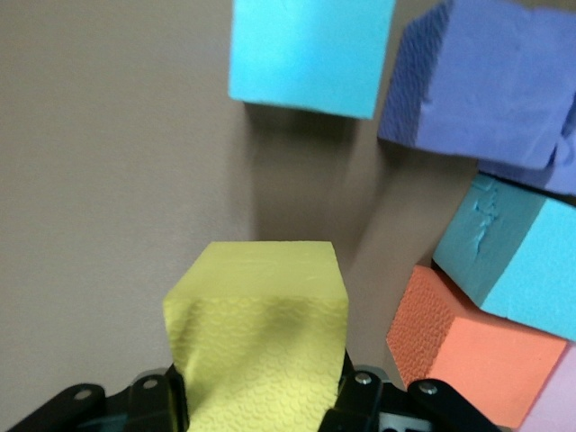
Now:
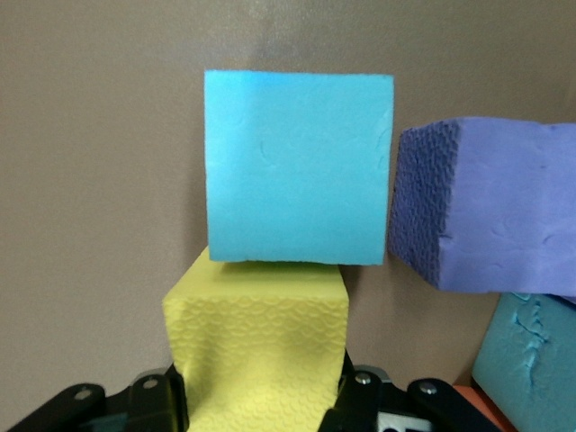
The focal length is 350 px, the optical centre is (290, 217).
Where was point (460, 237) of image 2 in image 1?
[439, 102]
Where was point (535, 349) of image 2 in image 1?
[486, 226]
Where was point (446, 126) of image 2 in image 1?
[443, 4]
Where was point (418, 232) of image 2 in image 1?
[406, 107]
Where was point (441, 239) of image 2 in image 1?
[423, 103]
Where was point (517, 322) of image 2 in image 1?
[476, 208]
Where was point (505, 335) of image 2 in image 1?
[465, 221]
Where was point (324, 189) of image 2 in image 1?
[332, 43]
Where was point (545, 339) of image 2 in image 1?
[495, 217]
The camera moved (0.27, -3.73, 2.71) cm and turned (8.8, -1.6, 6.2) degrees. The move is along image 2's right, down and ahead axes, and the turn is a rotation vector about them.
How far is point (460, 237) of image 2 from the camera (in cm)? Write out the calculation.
Match in image 1: (439, 102)
Lens distortion: small
With the camera's turn undone = (439, 102) rotated by (-8.8, 1.6, -6.2) degrees = (434, 143)
Parallax in y = 143 - 237 = -94 px
Pixels from centre = 143 - 217 = -74 px
Depth = (focal length * move down - pixels from centre * move ahead) / parallax = (350 * (-3.73) - (-74) * 2.71) / (-94) = (-1305.5 - (-200.54)) / (-94) = -1104.96 / (-94) = 11.8 cm
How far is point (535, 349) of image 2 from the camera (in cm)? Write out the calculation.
Match in image 1: (486, 226)
Lens distortion: small
With the camera's turn undone = (486, 226) rotated by (-8.8, 1.6, -6.2) degrees = (504, 258)
Parallax in y = 258 - 349 = -91 px
Pixels from centre = 258 - 217 = 41 px
Depth = (focal length * move down - pixels from centre * move ahead) / parallax = (350 * (-3.73) - 41 * 2.71) / (-91) = (-1305.5 - 111.11) / (-91) = -1416.61 / (-91) = 15.6 cm
